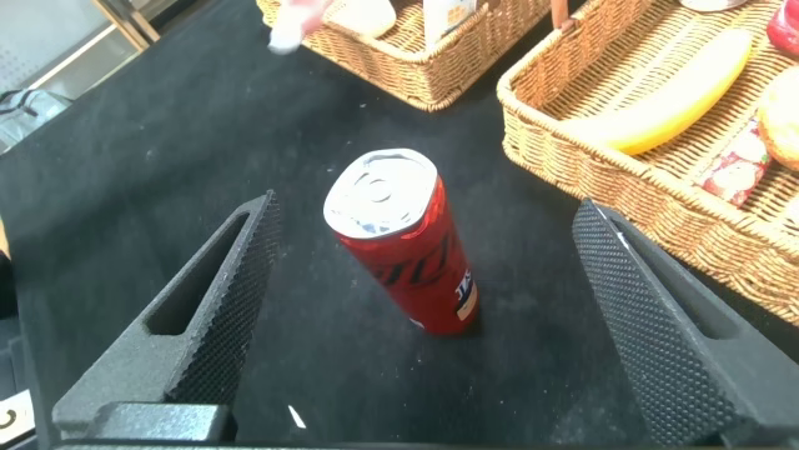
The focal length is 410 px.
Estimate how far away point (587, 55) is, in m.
0.367
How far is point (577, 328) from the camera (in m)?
0.274
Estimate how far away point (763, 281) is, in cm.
23.6
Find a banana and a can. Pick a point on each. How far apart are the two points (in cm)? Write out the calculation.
Banana: pixel (639, 126), depth ≈ 29.8 cm
Can: pixel (387, 208), depth ≈ 19.0 cm
Difference across the image ≈ 19.5 cm
Depth difference = 29.8 - 19.0 = 10.8 cm
Distance = √(difference across the image² + depth difference²) = √(19.5² + 10.8²) = 22.3 cm
